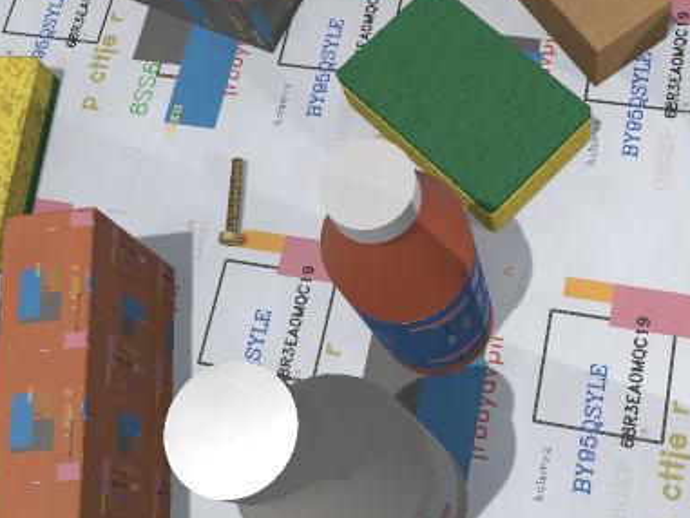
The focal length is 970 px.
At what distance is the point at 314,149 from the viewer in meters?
0.492

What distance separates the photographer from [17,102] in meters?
0.506

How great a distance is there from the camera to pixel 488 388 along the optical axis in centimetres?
43.7

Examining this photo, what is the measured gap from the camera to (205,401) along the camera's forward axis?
219 mm

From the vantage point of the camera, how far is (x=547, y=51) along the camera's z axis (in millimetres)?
481

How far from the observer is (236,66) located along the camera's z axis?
51.6cm
